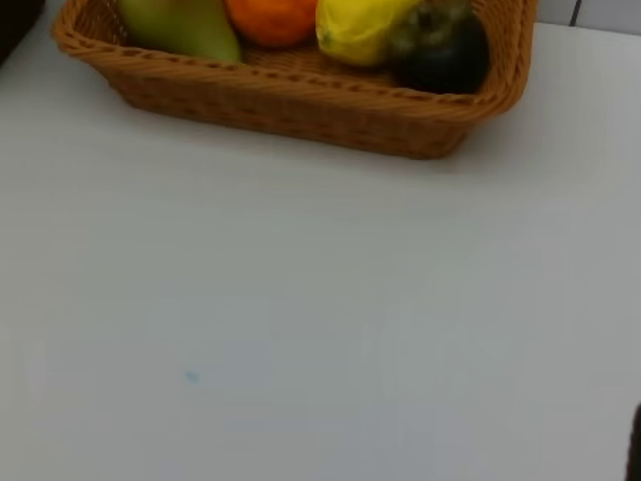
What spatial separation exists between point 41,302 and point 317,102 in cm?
19.3

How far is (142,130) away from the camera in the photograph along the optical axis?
1.846ft

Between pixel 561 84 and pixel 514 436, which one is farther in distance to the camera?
pixel 561 84

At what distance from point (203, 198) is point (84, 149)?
0.089 m

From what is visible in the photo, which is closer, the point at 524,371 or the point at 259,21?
the point at 524,371

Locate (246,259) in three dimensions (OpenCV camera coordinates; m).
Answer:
(-0.042, 0.011, 0.495)

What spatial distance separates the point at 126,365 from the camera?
1.450 ft

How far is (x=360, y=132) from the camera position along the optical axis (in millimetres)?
538

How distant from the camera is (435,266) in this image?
50.0 cm

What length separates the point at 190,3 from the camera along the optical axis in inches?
22.38

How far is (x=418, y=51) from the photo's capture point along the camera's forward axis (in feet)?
1.773

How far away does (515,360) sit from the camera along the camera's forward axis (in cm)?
46.0

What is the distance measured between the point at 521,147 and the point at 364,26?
0.130 metres

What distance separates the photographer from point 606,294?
1.621 ft

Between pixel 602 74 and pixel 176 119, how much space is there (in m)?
0.306

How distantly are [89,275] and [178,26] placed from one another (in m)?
0.187

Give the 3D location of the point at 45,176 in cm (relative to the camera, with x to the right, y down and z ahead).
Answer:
(-17.1, -4.0, 52.9)

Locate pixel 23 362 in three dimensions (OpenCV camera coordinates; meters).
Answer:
(-0.153, 0.063, 0.439)

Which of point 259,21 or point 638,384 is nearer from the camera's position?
point 638,384

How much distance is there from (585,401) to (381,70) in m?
0.269

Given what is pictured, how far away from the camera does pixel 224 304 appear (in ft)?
1.550
